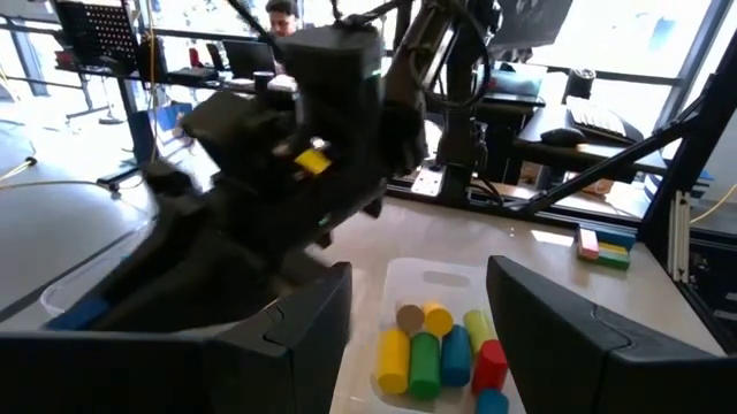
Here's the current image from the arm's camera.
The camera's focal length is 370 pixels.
From where the camera is, is the surface at (x=305, y=395) the more distant one compared to the surface at (x=532, y=267)? -> No
Kindly provide the distance between the surface at (x=525, y=369) and the surface at (x=553, y=317). Use millimetres. Just the number. -> 19
Estimate how far from the lens the surface at (x=525, y=369) is. Use millimetres. Just the number. -> 82
Compared with the surface at (x=228, y=85), is the surface at (x=493, y=293) closer to the camera? -> Yes
